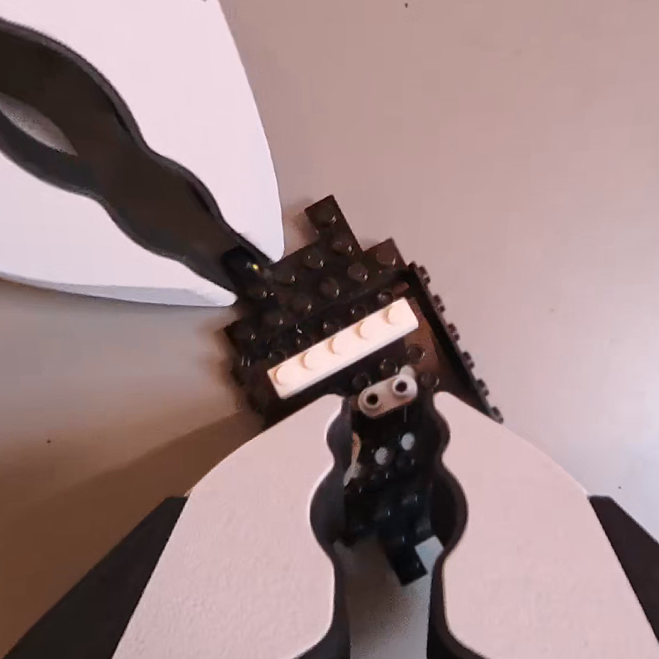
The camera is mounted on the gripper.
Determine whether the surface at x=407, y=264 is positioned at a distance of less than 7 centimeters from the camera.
No.
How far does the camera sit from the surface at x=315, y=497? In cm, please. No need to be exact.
Approximately 9 centimeters.
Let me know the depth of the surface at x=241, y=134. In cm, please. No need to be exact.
Approximately 12 centimeters.
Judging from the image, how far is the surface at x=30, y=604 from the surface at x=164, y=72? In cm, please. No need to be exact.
Approximately 14 centimeters.
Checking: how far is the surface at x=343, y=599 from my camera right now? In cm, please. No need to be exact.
Approximately 7 centimeters.
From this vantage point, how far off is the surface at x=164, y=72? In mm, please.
Approximately 113 millimeters.
